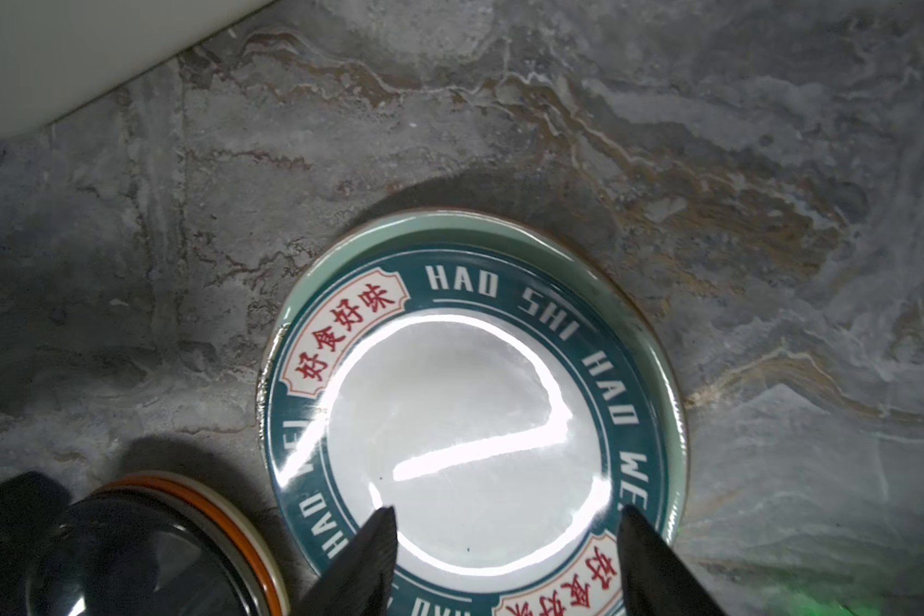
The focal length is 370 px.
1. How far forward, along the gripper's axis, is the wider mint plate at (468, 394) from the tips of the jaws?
0.075 meters.
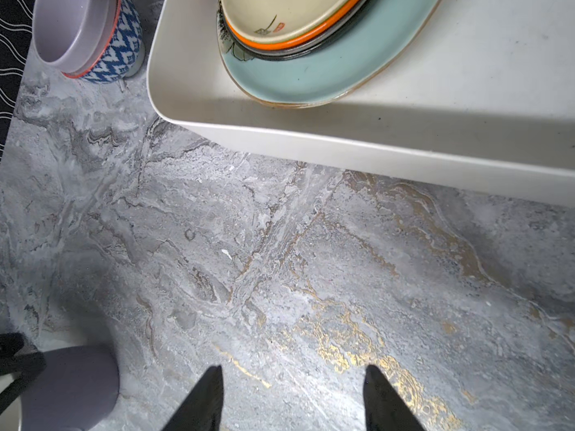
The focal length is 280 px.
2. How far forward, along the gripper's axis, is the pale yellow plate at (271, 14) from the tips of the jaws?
0.208 meters.
